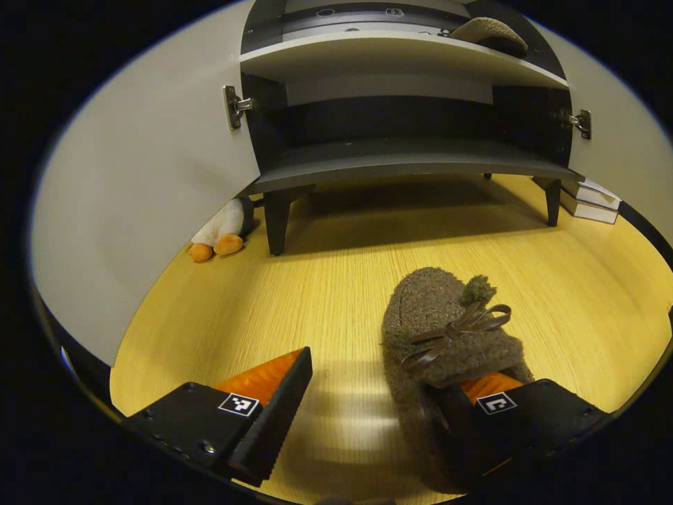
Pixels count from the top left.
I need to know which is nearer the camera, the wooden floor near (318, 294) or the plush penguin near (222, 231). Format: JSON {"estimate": "wooden floor"}
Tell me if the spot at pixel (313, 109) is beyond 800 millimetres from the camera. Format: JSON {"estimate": false}
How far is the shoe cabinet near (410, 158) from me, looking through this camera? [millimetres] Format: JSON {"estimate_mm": 223}
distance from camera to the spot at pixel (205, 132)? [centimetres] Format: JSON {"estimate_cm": 12.9}
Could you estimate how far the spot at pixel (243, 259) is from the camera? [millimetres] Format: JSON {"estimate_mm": 326}
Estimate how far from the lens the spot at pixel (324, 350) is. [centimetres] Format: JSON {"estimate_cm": 18.4}
